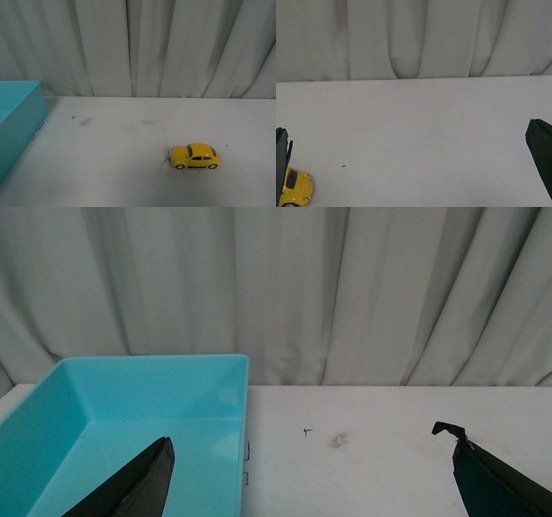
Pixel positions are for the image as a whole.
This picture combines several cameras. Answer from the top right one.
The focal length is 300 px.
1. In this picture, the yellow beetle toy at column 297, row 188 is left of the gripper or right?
left
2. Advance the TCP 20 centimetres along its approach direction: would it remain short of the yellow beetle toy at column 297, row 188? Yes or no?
no
